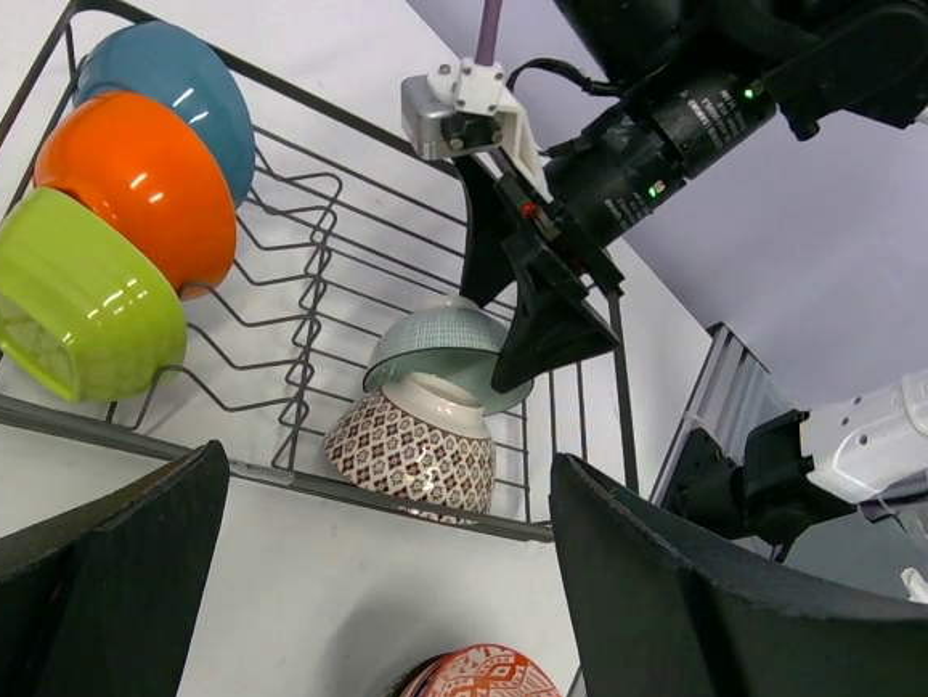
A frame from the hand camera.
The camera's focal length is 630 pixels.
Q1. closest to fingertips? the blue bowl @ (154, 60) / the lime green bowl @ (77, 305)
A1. The lime green bowl.

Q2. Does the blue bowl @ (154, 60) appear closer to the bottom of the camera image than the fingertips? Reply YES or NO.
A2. NO.

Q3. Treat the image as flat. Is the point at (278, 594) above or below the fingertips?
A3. Below.

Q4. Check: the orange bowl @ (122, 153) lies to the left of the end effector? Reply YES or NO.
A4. YES.

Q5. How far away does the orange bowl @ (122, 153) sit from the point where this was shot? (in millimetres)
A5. 300mm.

